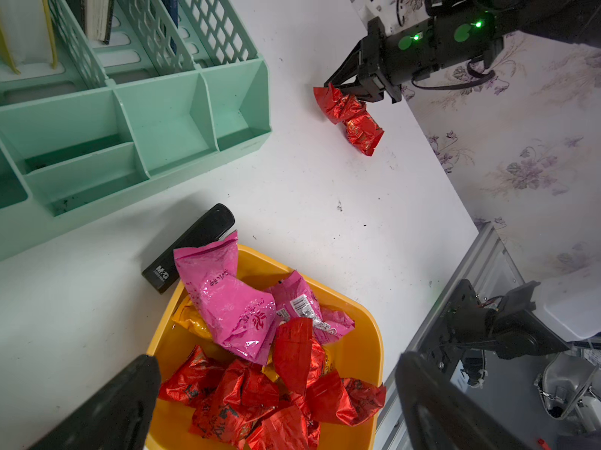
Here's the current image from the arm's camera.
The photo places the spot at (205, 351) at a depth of 24.6 cm.
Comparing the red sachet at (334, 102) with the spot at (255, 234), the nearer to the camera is the spot at (255, 234).
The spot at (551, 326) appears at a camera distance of 35.5 cm.
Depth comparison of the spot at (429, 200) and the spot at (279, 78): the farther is the spot at (429, 200).
